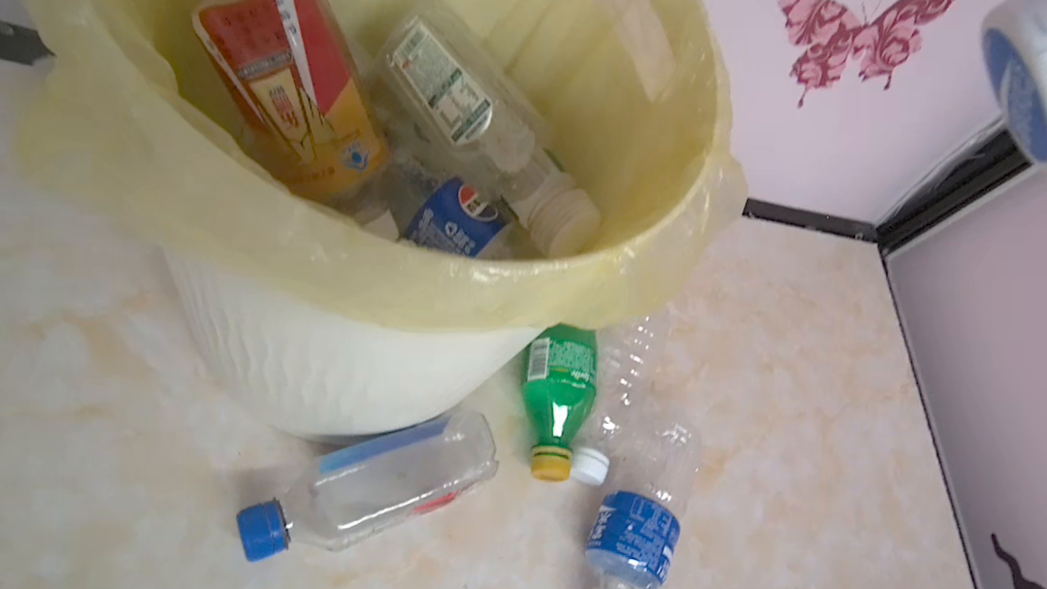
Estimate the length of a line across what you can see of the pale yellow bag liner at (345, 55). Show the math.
Real span ≈ 25.9 cm
Endpoints: (55, 55), (718, 55)
Apparent span = 718 - 55 = 663 px
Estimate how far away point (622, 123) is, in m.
0.382
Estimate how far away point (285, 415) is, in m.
0.412
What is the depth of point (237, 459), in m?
0.430
